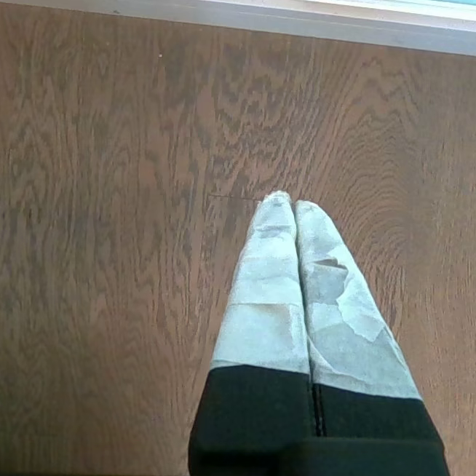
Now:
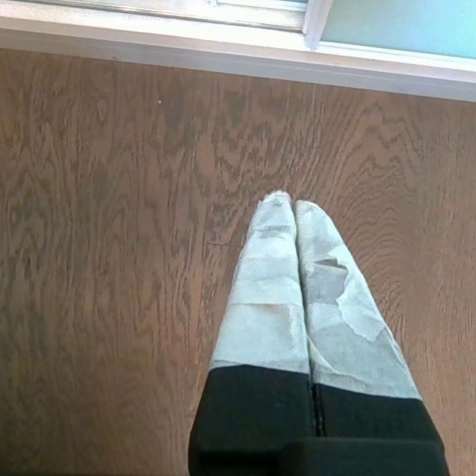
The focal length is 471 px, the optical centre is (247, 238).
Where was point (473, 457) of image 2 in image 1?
[472, 407]
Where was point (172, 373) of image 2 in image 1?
[172, 324]
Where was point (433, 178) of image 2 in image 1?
[432, 130]
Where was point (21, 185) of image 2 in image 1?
[22, 137]
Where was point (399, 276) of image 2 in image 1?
[398, 227]
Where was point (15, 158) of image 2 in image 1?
[16, 111]
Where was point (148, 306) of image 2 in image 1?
[148, 257]
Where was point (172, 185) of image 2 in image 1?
[172, 137]
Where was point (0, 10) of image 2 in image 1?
out of view
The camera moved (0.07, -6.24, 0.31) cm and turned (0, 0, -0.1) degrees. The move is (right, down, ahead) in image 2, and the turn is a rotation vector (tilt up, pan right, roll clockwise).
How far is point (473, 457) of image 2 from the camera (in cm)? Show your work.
In image 1: (472, 407)
Lens distortion: small
Corrected for the turn = (472, 407) rotated by (0, 0, 0.1) degrees = (472, 407)
Disparity in y = 407 − 457 = -50 px
Pixels from centre = 407 − 238 = 169 px
Depth = (focal length × move down − pixels from centre × move ahead) / disparity = (471 × (-6.24) − 169 × 0.31) / (-50) = (-2939.04 − 52.39) / (-50) = -2991.43 / (-50) = 59.8 cm
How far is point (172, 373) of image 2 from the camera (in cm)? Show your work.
In image 1: (172, 324)
Lens distortion: small
Corrected for the turn = (172, 324) rotated by (0, 0, 0.1) degrees = (172, 324)
Disparity in y = 324 − 373 = -49 px
Pixels from centre = 324 − 238 = 86 px
Depth = (focal length × move down − pixels from centre × move ahead) / disparity = (471 × (-6.24) − 86 × 0.31) / (-49) = (-2939.04 − 26.66) / (-49) = -2965.7 / (-49) = 60.5 cm
